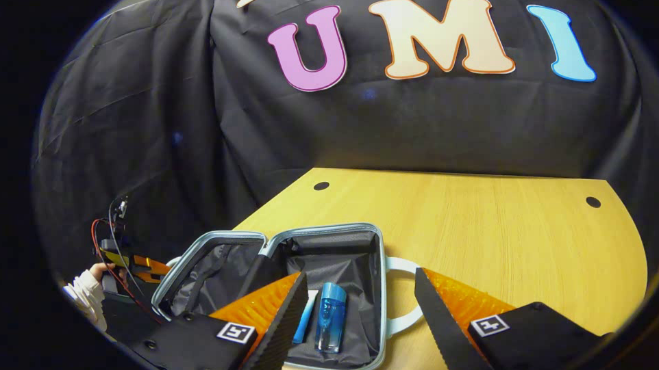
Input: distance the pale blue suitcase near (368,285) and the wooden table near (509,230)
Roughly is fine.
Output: about 33 cm
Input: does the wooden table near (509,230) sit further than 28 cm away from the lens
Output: yes
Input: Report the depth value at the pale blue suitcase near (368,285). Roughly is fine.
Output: about 34 cm
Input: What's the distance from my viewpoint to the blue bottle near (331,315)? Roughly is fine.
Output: about 28 cm
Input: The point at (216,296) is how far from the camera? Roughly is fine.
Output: about 30 cm
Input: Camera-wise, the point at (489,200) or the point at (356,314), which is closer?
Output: the point at (356,314)
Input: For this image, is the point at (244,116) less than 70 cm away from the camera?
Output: no
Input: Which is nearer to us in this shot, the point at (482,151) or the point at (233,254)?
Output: the point at (233,254)
